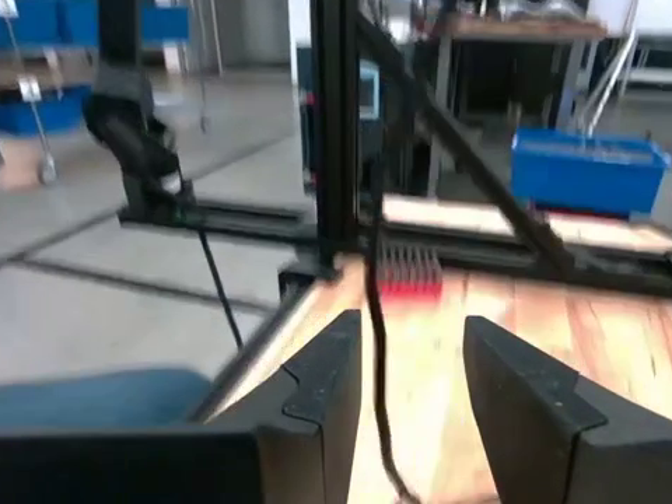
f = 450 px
Question: how wide is the red bit holder at (409, 272), more than 5 inches? Yes or no?
Answer: No

Question: Estimate the camera's range to the red bit holder at (409, 272). Reply in plain English.
Answer: Somewhere near 17 inches.

